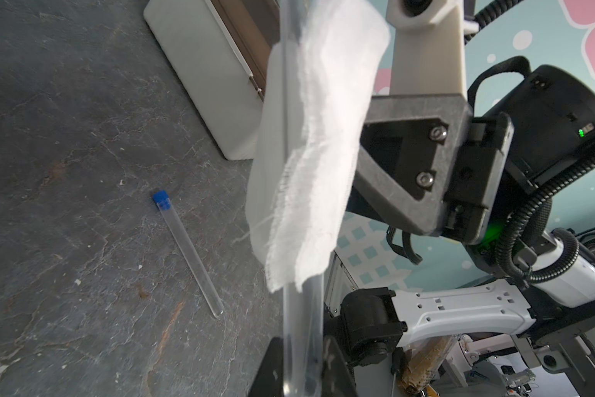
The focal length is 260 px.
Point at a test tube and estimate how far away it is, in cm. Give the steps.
Position in the image: (161, 198)
Endpoints: (157, 192), (221, 315)
Size in the image = √((221 - 157)² + (315 - 192)²) = 139 px
Real size ≈ 15.8 cm
Depth = focal length · real size / size in the image = 260 · 15.8 / 139 = 29.6 cm
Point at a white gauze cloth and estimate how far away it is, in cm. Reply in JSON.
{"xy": [297, 193], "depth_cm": 6.9}
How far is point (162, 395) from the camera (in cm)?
22.3
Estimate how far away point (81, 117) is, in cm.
28.4
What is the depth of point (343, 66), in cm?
6.4
